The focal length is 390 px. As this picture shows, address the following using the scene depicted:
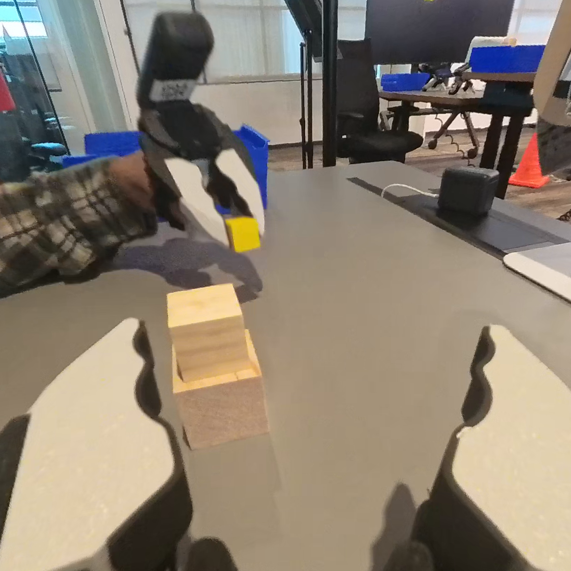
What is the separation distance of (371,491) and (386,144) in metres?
2.61

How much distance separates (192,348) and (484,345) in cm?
15.2

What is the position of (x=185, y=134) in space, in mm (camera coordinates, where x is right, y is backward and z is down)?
(-90, -388, -133)

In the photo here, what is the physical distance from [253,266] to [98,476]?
417 millimetres

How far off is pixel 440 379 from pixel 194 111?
1.094ft

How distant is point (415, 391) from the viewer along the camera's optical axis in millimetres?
271

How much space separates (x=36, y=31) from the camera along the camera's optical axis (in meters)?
4.23

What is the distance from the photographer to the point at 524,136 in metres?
4.91

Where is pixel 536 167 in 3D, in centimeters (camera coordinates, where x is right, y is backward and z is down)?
(221.6, -344.7, -100.4)

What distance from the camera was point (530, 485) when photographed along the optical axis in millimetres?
62

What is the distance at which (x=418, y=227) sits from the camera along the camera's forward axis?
1.864 feet

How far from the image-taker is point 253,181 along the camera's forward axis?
39.1 cm

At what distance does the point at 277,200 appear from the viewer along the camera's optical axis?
714 millimetres

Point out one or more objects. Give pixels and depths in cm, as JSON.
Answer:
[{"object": "biggest cube", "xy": [226, 413], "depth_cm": 23.1}, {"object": "yellow cube", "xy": [243, 234], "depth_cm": 35.6}, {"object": "small black box", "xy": [468, 190], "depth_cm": 58.8}]

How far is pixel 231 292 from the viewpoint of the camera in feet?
0.76
